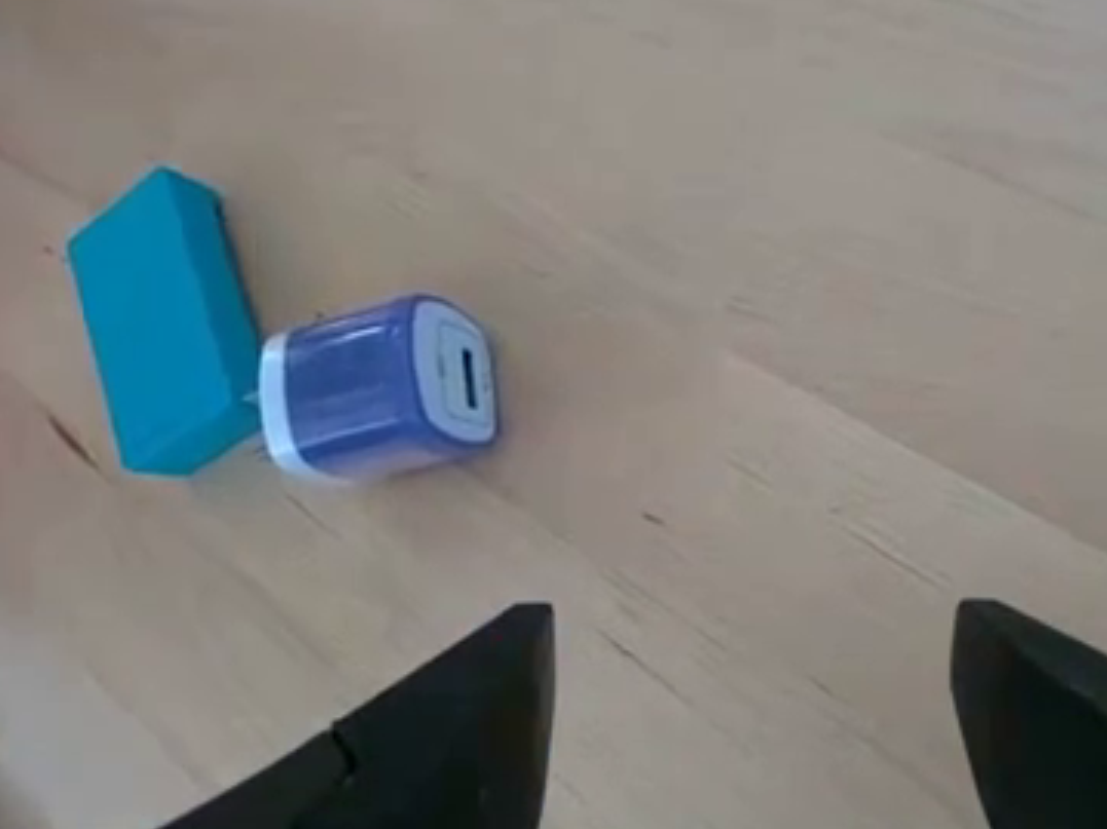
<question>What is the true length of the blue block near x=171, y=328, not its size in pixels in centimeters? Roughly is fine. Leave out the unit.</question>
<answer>7</answer>
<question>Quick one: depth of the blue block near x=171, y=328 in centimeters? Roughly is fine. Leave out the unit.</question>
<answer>22</answer>
